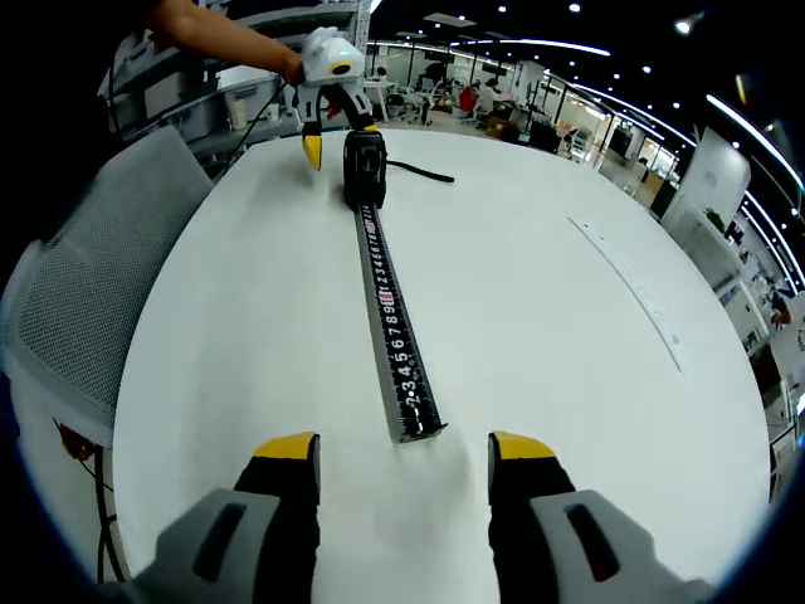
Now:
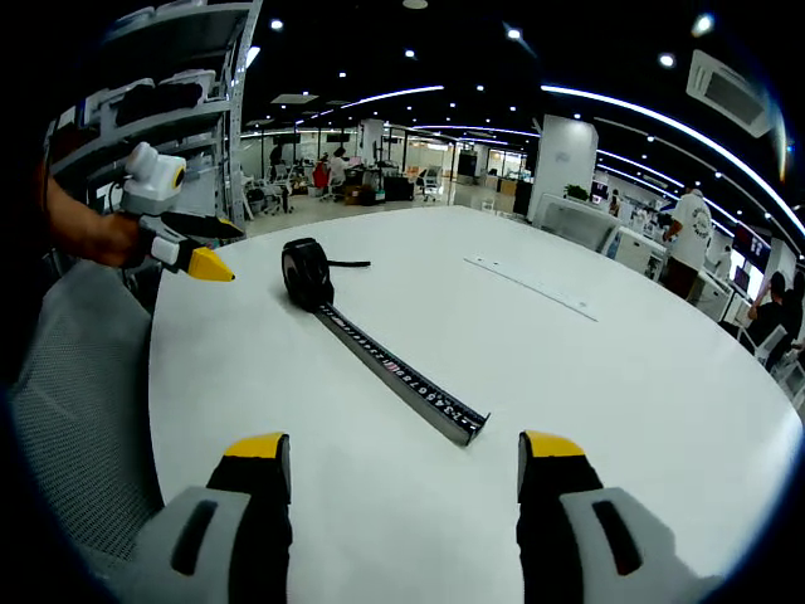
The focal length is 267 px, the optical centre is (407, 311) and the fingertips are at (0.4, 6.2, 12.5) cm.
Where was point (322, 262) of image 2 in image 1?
[376, 158]
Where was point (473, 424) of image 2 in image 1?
[424, 422]
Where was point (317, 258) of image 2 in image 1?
[370, 152]
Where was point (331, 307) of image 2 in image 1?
[374, 210]
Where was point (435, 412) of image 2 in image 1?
[390, 380]
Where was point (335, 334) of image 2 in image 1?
[358, 240]
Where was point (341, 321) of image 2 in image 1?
[373, 227]
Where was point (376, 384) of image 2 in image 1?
[359, 312]
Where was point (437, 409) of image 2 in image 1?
[393, 378]
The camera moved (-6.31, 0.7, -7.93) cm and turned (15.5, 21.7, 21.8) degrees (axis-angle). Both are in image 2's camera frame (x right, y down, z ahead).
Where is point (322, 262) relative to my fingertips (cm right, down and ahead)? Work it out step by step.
In image 1: (376, 158)
Lens distortion: large, but it has little effect on this depth
Without the rotation = (376, 158) rotated by (-15.5, -21.7, -21.8) degrees = (228, 268)
Parallax in x = 228 - 322 = -94 px
Pixels from centre = 228 - 407 = -179 px
Depth = (focal length * move right - pixels from centre * move ahead) / parallax = (267 * (-6.31) - (-179) * (-7.93)) / (-94) = (-1684.77 - 1419.47) / (-94) = -3104.24 / (-94) = 33.0 cm
Right of the camera ~ -11.1 cm
Down from the camera ~ -6.3 cm
From the fingertips = (right, down, depth) - fingertips = (-11.1, -6.3, 33.0) - (0.4, 6.2, 12.5) = (-11.5, -12.5, 20.5) cm
If I closed now, would that point be between the fingertips? no
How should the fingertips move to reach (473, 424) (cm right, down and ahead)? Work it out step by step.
In image 1: (424, 422)
Lens distortion: small
Without the rotation = (424, 422) rotated by (-15.5, -21.7, -21.8) degrees = (381, 525)
Parallax in y = 525 - 424 = 101 px
Pixels from centre = 525 - 311 = 214 px
Depth = (focal length * move down - pixels from centre * move ahead) / parallax = (267 * 0.7 - 214 * (-7.93)) / 101 = (186.9 - (-1697.02)) / 101 = 1883.92 / 101 = 18.7 cm
Right of the camera ~ 5.1 cm
Down from the camera ~ 8.7 cm
From the fingertips = (right, down, depth) - fingertips = (5.1, 8.7, 18.7) - (0.4, 6.2, 12.5) = (4.7, 2.5, 6.2) cm
If I closed now, would that point be between the fingertips? no
